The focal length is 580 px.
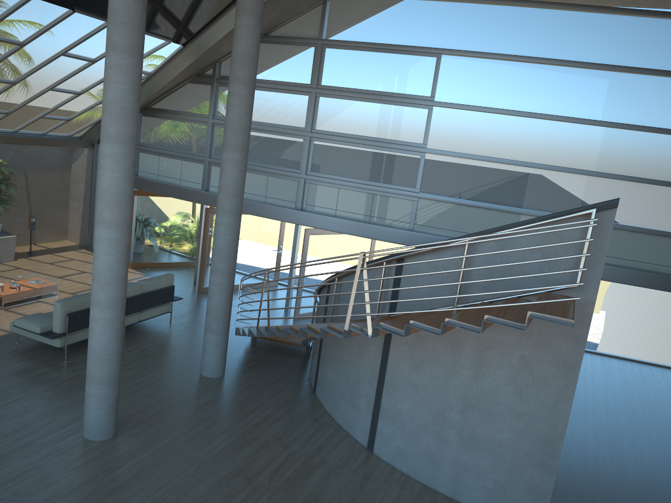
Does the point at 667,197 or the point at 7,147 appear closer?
the point at 667,197

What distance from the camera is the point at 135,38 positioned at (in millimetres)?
6035

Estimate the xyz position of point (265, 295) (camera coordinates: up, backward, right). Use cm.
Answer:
(-105, -1378, -165)

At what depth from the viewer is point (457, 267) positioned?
21.0ft

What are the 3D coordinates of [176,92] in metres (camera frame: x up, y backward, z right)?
(3.75, -13.64, -3.73)

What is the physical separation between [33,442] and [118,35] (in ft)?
15.1

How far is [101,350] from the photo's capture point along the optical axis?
21.7 feet

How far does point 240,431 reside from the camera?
24.5 feet

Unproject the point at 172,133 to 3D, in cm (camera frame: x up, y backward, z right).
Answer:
(280, -1382, -387)

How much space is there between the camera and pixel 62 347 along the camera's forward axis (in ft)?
28.9

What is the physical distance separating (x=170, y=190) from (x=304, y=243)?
3.89 meters

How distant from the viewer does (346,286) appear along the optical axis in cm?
796

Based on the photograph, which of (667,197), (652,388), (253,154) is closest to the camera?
(667,197)

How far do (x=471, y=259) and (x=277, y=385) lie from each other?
13.4 feet

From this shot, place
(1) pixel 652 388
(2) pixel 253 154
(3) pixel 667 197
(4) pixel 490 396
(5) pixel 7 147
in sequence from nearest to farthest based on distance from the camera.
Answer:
1. (4) pixel 490 396
2. (3) pixel 667 197
3. (1) pixel 652 388
4. (2) pixel 253 154
5. (5) pixel 7 147

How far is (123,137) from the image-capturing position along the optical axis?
6.18 meters

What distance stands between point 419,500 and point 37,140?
39.5 ft

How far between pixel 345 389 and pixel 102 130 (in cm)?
445

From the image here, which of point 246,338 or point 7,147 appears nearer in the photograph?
point 246,338

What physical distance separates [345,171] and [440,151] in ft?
6.53

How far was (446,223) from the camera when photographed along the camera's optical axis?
1141 centimetres

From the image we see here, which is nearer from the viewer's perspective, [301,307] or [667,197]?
[301,307]

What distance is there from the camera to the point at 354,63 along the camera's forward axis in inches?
456
